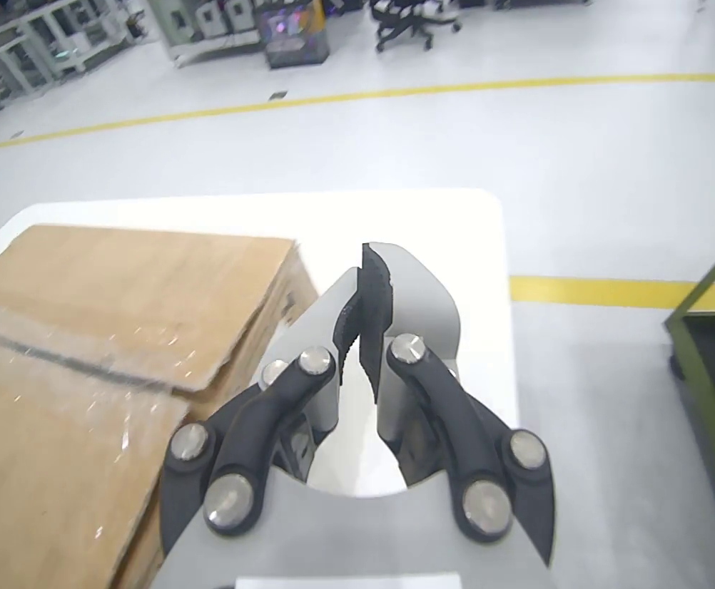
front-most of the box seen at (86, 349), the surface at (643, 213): The box seen at (86, 349)
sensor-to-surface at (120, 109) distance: 2.8m
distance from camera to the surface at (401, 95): 2.0m
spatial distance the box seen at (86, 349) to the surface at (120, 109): 3.5m
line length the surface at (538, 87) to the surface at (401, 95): 0.8m
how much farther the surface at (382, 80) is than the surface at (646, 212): 1.0m
